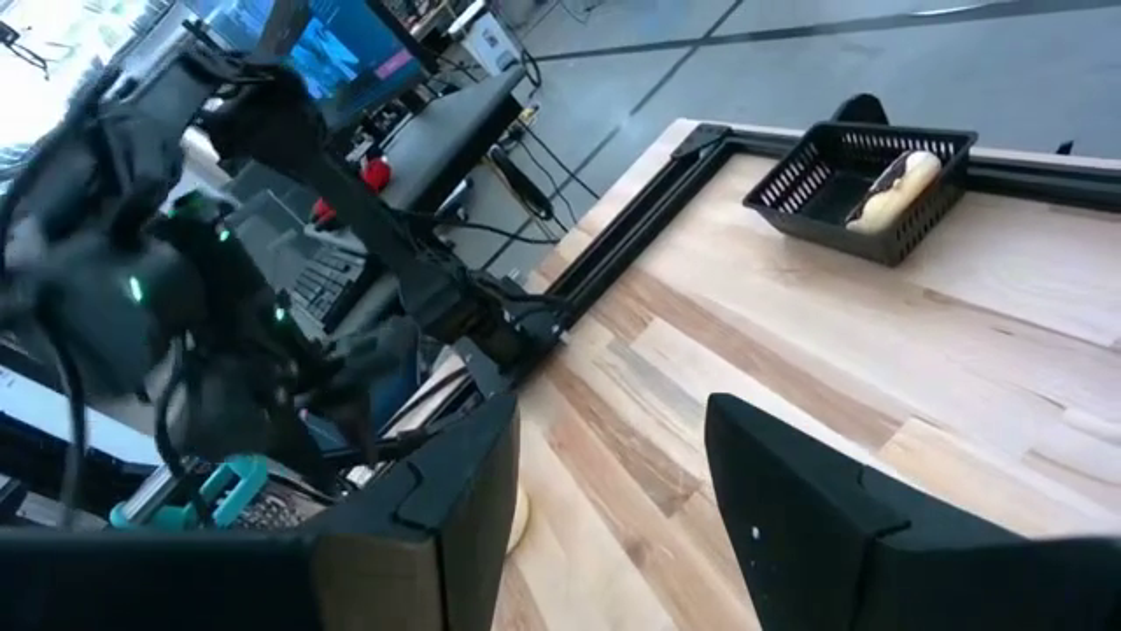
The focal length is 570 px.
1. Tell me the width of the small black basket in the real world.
about 152 millimetres
